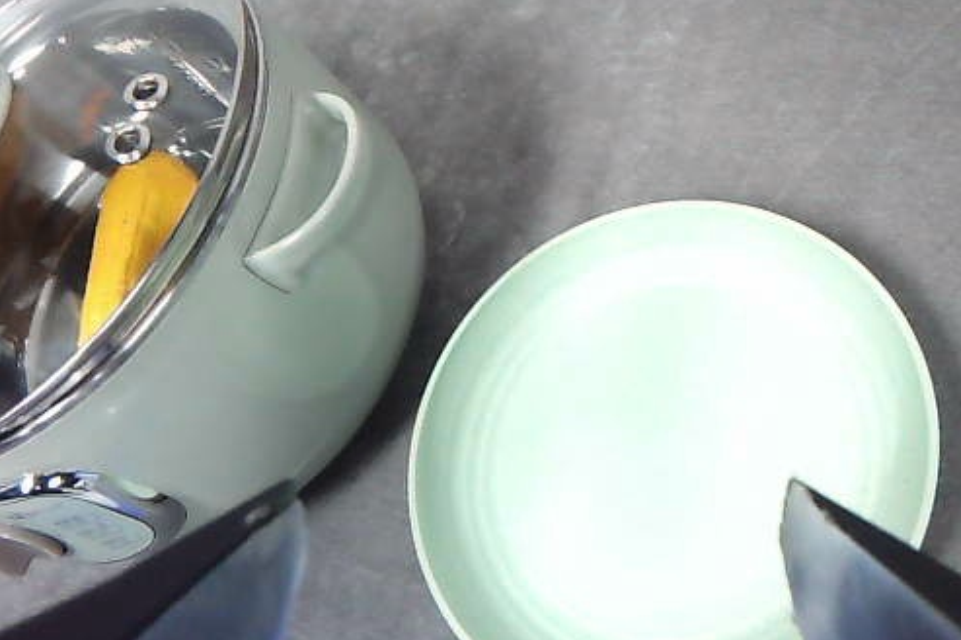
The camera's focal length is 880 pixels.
Would a gripper starting at the right edge of the image have more or less risk of hitting the steamer @ 297,338 than one at the left edge?
(a) less
(b) more
-> (a) less
Is the yellow-orange corn @ 135,240's pixel column index in the image higher than the steamer @ 297,338's?
(a) yes
(b) no
-> (b) no
Cropping slivers off the image's lower edge, which object is lost sooner, the steamer @ 297,338 or the yellow-orange corn @ 135,240?
(a) the yellow-orange corn
(b) the steamer
-> (b) the steamer
Taking image rows numbered from the bottom, is the row of the yellow-orange corn @ 135,240 minus the row of the steamer @ 297,338 negative or positive?
(a) positive
(b) negative
-> (a) positive
